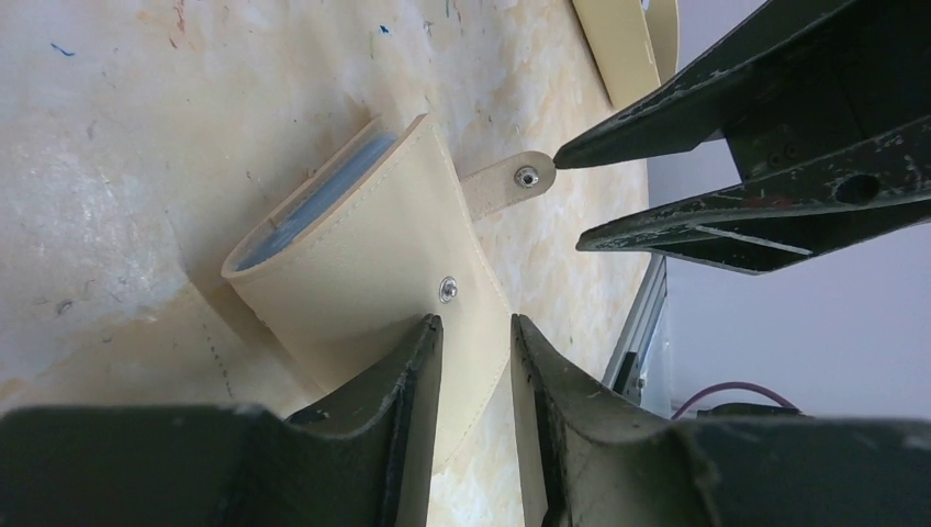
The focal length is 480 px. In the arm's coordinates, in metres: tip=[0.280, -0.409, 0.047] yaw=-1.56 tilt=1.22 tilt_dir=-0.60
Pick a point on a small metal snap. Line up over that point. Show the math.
Small metal snap: pixel (447, 286)
Where the gripper would land: (387, 318)
Offset right in the image ≈ -0.002 m
Offset up in the image ≈ 0.012 m
Image right, in the arm's axes = (cos(yaw), sin(yaw)) = (cos(-1.56), sin(-1.56)) = (0.011, -1.000)
Image up, in the arm's axes = (-sin(yaw), cos(yaw)) = (1.000, 0.011)
Move = offset right × image right + offset up × image up = -0.002 × (0.011, -1.000) + 0.012 × (1.000, 0.011) = (0.012, 0.002) m
New position = tip + move = (0.280, -0.409) + (0.012, 0.002) = (0.292, -0.407) m
Distance to move = √(0.012² + 0.002²) = 0.012 m
Lined up before moving (within 0.02 m)? 0.012 < 0.02, so yes
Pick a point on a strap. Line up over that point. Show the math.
Strap: pixel (518, 178)
Where the gripper would land: (387, 318)
Offset right in the image ≈ 0.045 m
Offset up in the image ≈ 0.054 m
Image right, in the arm's axes = (cos(yaw), sin(yaw)) = (cos(-1.56), sin(-1.56)) = (0.011, -1.000)
Image up, in the arm's axes = (-sin(yaw), cos(yaw)) = (1.000, 0.011)
Move = offset right × image right + offset up × image up = 0.045 × (0.011, -1.000) + 0.054 × (1.000, 0.011) = (0.054, -0.044) m
New position = tip + move = (0.280, -0.409) + (0.054, -0.044) = (0.334, -0.453) m
Distance to move = √(0.054² + (-0.044)²) = 0.070 m
Lined up before moving (within 0.02 m)? 0.070 ≥ 0.02, so no
